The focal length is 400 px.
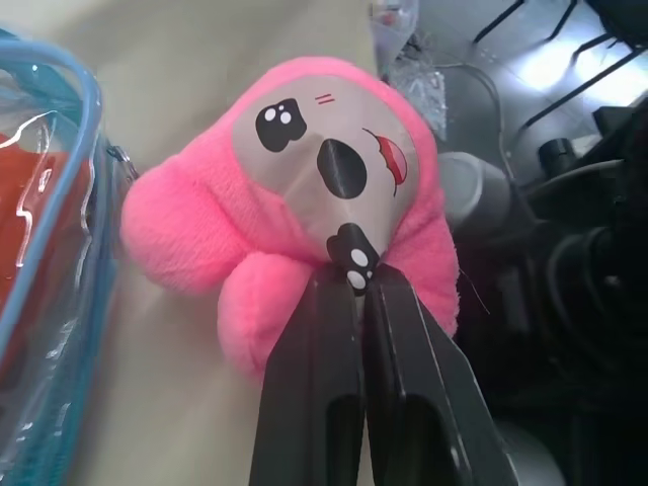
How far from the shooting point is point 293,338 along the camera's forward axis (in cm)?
6.6

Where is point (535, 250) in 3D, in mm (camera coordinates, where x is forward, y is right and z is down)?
(288, 153, 5)

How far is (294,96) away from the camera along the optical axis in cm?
10.2

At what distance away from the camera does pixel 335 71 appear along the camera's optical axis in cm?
10.5

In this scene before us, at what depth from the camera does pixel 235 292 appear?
0.311 ft

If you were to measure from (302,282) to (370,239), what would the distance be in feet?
0.067

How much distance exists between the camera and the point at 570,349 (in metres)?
0.248

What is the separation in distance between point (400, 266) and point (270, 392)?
5.3 cm

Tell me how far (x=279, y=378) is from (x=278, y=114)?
0.216 ft

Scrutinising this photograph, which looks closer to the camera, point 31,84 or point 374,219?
point 374,219

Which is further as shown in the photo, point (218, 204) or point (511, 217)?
point (511, 217)

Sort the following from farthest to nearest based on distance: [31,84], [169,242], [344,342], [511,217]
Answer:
1. [511,217]
2. [31,84]
3. [169,242]
4. [344,342]

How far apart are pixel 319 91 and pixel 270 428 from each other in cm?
7.9

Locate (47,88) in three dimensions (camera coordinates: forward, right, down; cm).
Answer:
(14.7, -10.3, -5.8)

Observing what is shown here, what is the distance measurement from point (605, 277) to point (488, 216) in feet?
0.400

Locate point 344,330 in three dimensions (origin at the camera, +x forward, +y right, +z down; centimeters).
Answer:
(6.8, 0.3, 1.5)

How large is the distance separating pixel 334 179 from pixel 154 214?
0.153 feet

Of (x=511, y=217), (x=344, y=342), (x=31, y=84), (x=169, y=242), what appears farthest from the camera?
(x=511, y=217)

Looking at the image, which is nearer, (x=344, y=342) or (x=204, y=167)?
(x=344, y=342)

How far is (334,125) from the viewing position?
0.095 m

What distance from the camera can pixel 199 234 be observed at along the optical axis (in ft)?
0.327

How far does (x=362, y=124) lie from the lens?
0.098 m

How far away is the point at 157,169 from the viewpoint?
0.108m
